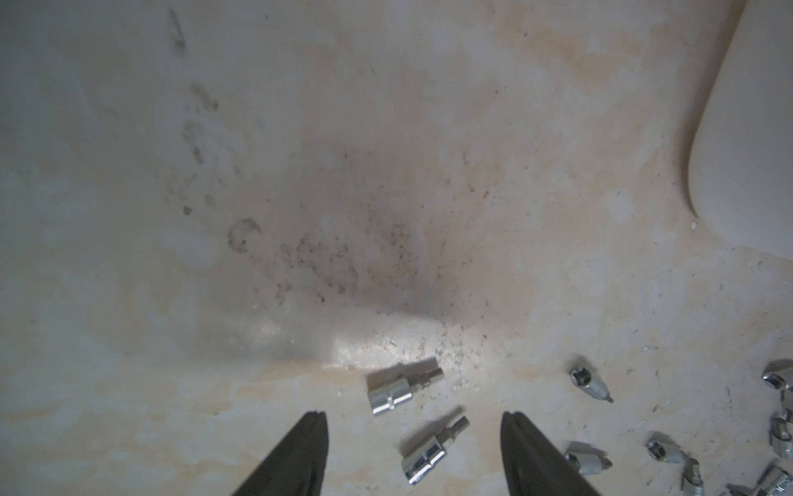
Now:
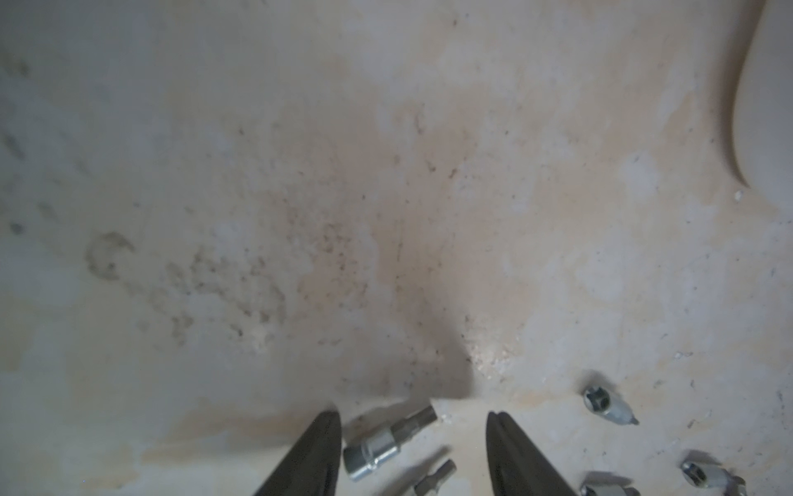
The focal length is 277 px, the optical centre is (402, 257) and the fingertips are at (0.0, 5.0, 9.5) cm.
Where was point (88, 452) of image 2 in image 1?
[199, 383]
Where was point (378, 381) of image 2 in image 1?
[416, 346]
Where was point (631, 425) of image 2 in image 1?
[606, 402]
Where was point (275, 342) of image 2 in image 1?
[346, 309]
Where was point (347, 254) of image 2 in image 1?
[405, 247]
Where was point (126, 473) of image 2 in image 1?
[223, 402]
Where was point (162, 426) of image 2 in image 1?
[255, 368]
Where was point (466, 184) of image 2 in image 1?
[495, 202]
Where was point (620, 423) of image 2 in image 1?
[597, 397]
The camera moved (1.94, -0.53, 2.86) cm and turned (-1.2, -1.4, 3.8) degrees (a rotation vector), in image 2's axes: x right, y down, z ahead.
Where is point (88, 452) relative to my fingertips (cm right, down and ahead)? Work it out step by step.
Same point in image 1: (199, 383)
Lens distortion: small
With the camera's turn undone = (199, 383) rotated by (1.2, 1.4, -3.8) degrees = (219, 387)
Shift in x = 219 - 88 = 131 px
Pixels from centre = 219 - 402 = -183 px
Depth = (focal length * move right - pixels from centre * move ahead) / shift = (277 * 1.94 - (-183) * 2.86) / 131 = (537.38 - (-523.38)) / 131 = 1060.76 / 131 = 8.1 cm
Right of the camera ≈ -9.3 cm
Down from the camera ≈ 5.3 cm
Offset = (right, down, depth) - fingertips = (-9.3, 5.3, 8.1) - (0.0, 5.0, 9.5) = (-9.3, 0.3, -1.4) cm
Would the fingertips close on that exact spot? no
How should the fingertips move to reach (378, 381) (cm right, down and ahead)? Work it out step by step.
Same point in image 1: (416, 346)
Lens distortion: small
With the camera's turn undone = (416, 346) rotated by (1.2, 1.4, -3.8) degrees = (428, 338)
Shift in x = 428 - 378 = 50 px
Pixels from centre = 428 - 402 = 26 px
Depth = (focal length * move right - pixels from centre * move ahead) / shift = (277 * 1.94 - 26 * 2.86) / 50 = (537.38 - 74.36) / 50 = 463.02 / 50 = 9.3 cm
Right of the camera ≈ -0.8 cm
Down from the camera ≈ 3.9 cm
Offset = (right, down, depth) - fingertips = (-0.8, 3.9, 9.3) - (0.0, 5.0, 9.5) = (-0.8, -1.1, -0.2) cm
Would the fingertips close on that exact spot? maybe
